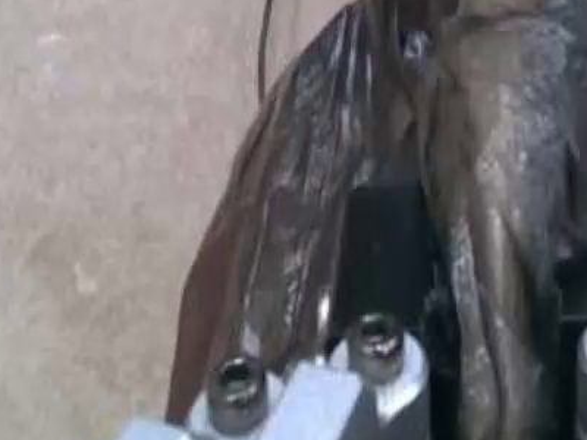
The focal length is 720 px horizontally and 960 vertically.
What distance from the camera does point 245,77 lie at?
76.2cm

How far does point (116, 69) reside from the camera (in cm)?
79.4

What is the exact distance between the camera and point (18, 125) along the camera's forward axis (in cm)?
77.4

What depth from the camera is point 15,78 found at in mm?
811

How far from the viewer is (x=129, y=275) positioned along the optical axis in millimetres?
661

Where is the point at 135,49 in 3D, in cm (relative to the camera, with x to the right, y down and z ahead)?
(-16.9, -14.2, 80.6)

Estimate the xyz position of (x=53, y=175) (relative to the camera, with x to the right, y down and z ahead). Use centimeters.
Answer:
(-22.8, -3.4, 73.3)

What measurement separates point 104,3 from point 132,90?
0.126 m

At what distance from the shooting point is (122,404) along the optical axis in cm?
60.1

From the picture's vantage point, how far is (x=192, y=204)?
0.688 m

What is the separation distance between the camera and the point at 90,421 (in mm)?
600

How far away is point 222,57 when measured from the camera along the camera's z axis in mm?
779

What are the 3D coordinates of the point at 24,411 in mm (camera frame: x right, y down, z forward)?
(-210, 112, 614)
